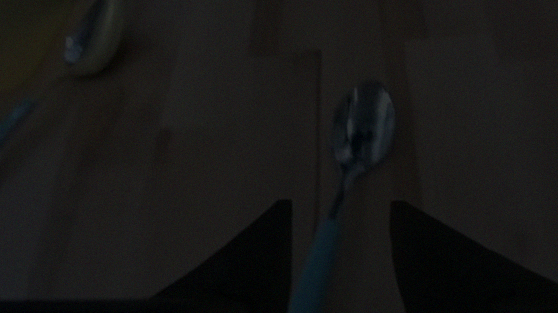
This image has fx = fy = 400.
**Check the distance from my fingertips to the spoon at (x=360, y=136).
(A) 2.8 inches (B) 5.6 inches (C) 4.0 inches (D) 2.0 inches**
A

